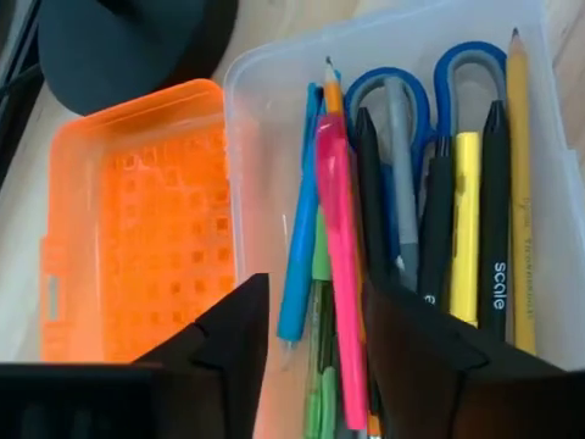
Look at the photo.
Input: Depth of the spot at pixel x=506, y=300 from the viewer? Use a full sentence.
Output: The spot at pixel x=506, y=300 sits 15.4 cm from the camera.
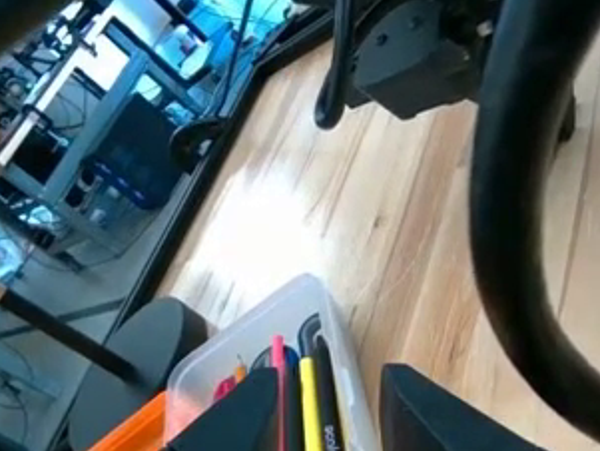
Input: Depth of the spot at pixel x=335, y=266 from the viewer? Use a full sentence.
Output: The spot at pixel x=335, y=266 sits 45.8 cm from the camera.
